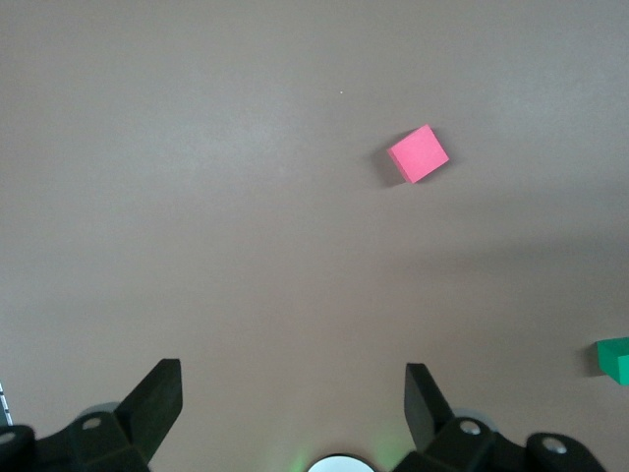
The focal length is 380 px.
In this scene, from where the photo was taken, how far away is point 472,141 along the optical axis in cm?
57.2

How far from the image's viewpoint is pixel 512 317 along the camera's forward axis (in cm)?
62.0

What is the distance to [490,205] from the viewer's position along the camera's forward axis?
1.930 feet

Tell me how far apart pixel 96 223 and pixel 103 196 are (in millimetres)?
51

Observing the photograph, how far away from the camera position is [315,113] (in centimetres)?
58.4

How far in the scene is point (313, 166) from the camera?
0.600m

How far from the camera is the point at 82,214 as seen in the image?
65.1 cm

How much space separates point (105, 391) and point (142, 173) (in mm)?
424

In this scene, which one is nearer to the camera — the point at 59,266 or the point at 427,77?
the point at 427,77

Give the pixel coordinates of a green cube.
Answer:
(616, 358)

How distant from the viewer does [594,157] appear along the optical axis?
0.562 metres

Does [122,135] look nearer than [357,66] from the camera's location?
No

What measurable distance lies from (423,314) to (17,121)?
0.747 metres

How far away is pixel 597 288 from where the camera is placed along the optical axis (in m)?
0.599

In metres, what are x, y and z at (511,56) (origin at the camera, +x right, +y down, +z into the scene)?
(0.280, -0.265, 0.544)

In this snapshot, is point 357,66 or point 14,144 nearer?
point 357,66

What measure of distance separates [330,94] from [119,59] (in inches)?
13.32

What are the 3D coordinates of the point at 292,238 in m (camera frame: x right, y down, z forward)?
(-0.041, -0.003, 0.626)
